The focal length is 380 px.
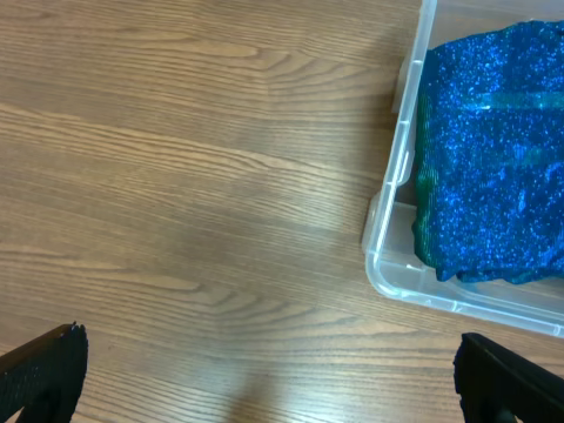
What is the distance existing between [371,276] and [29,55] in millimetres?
481

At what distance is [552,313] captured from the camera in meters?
0.420

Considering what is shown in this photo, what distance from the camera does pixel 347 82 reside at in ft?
1.467

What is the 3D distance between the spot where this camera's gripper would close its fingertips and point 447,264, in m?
0.280

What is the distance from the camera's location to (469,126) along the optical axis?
317 mm

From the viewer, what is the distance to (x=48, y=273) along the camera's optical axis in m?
0.451

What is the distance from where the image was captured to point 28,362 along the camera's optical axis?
7.2cm

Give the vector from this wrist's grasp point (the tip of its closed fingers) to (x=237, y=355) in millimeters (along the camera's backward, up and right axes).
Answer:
(-347, -134, -48)

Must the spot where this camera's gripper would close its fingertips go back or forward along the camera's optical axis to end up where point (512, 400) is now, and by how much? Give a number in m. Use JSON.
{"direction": "back", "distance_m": 0.021}

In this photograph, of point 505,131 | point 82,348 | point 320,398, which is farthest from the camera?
point 320,398

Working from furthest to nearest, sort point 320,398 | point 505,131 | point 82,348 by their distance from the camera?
point 320,398
point 505,131
point 82,348

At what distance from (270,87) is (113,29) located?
0.680ft

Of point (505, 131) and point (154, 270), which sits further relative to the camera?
point (154, 270)

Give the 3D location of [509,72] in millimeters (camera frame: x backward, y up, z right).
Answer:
(-314, 113, 185)

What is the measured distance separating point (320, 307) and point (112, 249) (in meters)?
0.256

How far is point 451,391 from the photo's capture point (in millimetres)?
434

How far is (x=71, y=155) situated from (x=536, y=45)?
19.24 inches

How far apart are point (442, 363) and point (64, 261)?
0.460 m

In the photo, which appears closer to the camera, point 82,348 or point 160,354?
point 82,348

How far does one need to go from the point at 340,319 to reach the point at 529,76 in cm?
29.7

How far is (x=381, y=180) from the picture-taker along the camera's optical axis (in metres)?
0.443

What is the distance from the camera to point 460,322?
43.6cm

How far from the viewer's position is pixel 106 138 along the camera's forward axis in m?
0.454

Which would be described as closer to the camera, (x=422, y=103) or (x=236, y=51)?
(x=422, y=103)

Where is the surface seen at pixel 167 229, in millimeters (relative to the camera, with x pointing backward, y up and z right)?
(-448, -22, -136)

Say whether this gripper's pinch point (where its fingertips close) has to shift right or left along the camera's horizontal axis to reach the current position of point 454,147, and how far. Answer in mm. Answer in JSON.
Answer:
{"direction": "right", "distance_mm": 146}

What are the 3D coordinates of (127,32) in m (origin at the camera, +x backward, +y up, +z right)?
(-0.457, 0.218, -0.188)
